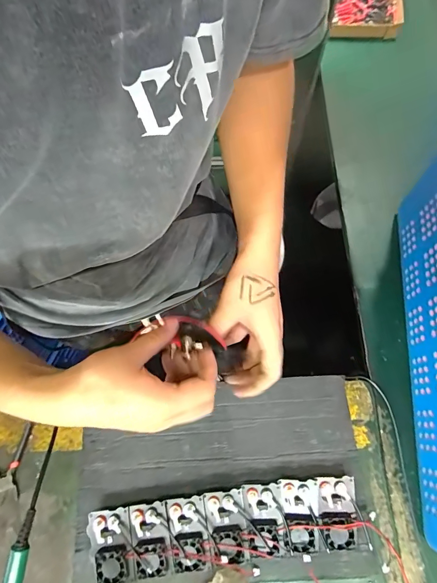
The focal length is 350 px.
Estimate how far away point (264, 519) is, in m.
0.465
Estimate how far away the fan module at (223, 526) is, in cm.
47.4
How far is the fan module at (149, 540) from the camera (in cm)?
46.9
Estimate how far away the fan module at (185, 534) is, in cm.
47.1
